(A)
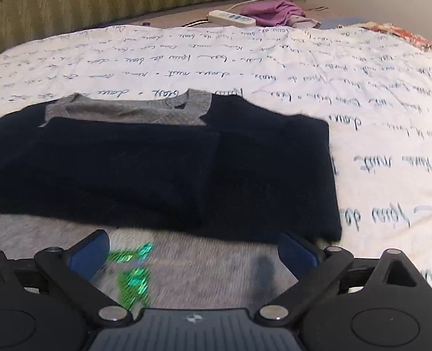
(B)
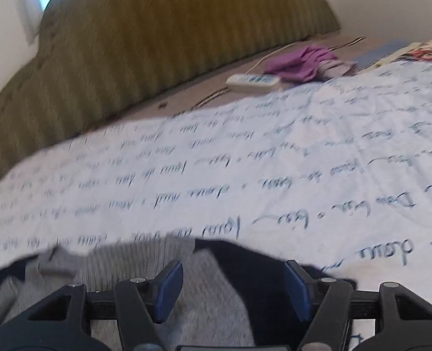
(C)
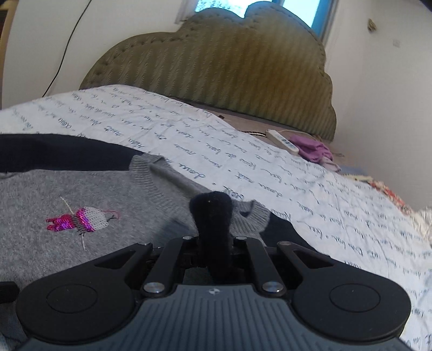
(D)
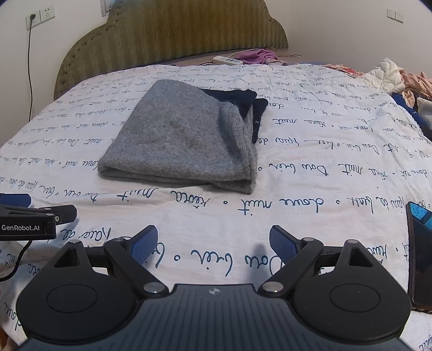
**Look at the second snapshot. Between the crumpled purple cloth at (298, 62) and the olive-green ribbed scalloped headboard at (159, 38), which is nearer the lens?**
The crumpled purple cloth

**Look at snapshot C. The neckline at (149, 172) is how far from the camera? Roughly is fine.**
Approximately 26 cm

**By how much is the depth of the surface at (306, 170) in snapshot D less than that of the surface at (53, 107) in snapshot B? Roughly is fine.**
57 cm

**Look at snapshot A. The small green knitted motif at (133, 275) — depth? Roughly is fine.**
Approximately 15 cm

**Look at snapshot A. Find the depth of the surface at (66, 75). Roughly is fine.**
Approximately 39 cm

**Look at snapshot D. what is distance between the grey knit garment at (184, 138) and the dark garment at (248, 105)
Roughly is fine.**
Approximately 13 cm

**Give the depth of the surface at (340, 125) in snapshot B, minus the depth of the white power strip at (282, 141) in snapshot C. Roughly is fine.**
-46 cm

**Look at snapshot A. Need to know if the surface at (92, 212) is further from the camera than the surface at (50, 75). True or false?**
False

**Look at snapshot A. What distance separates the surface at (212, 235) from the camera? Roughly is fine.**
Approximately 17 cm

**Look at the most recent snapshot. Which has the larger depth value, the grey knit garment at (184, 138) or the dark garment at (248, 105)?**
The dark garment

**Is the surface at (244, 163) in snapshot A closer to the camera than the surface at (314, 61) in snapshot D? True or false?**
True

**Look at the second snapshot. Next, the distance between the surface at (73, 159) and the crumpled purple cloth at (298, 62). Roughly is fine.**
Approximately 63 cm

